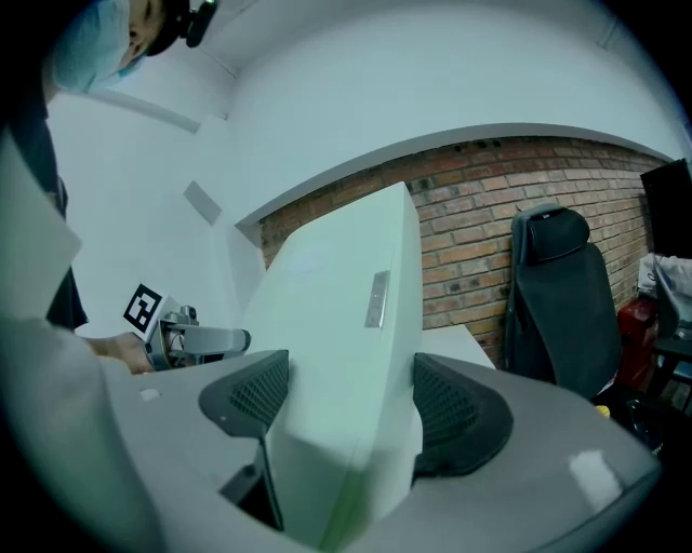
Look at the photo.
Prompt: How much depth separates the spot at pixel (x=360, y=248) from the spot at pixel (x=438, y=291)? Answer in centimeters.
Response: 43.9 centimeters

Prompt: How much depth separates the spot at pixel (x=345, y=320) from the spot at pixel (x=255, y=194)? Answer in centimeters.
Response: 55.1 centimeters

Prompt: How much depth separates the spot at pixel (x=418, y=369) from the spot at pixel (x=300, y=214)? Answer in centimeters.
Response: 67.3 centimeters

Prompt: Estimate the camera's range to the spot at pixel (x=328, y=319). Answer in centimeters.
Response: 10.4 centimeters

